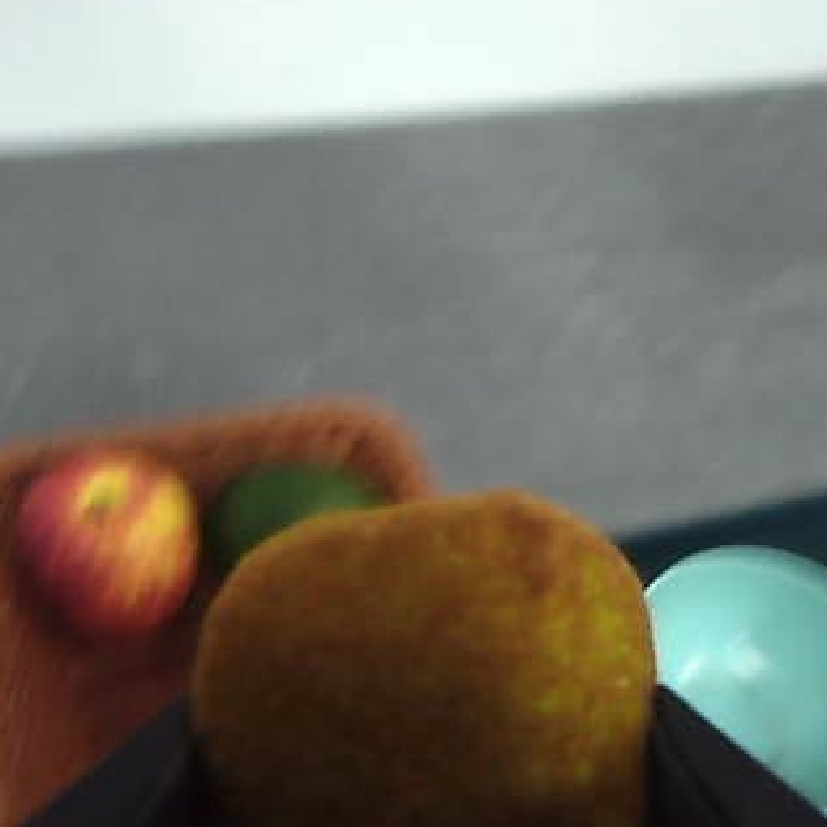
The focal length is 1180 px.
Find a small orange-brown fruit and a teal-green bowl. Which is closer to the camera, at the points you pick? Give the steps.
Small orange-brown fruit: pixel (426, 676), depth ≈ 10.6 cm
Teal-green bowl: pixel (781, 650), depth ≈ 53.7 cm
Comparison: 10.6 < 53.7
Closer: small orange-brown fruit
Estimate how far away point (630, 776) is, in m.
0.11
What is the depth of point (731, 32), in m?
0.84
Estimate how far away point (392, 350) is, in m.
0.65
